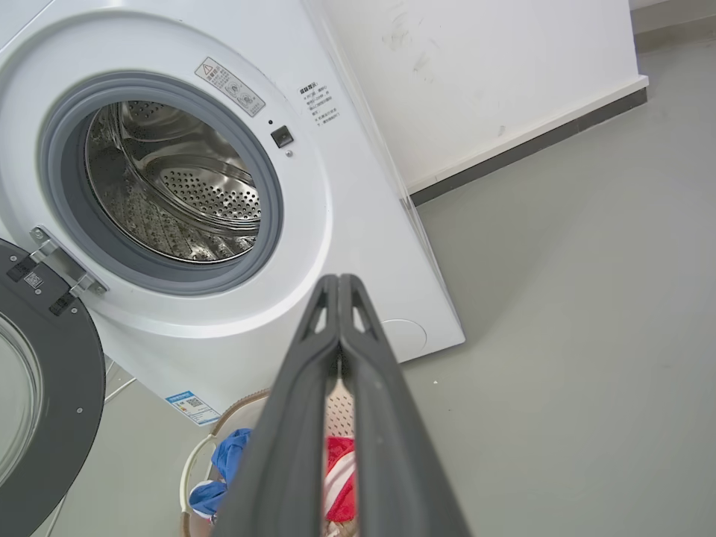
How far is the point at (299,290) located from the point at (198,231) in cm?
48.5

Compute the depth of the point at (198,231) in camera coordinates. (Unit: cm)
93.1

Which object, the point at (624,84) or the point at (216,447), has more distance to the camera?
point at (624,84)

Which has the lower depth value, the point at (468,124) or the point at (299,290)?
point at (299,290)

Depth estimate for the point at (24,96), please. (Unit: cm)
41.7

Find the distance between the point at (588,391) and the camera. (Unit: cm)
55.5

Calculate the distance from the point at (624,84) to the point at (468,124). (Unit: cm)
41.5

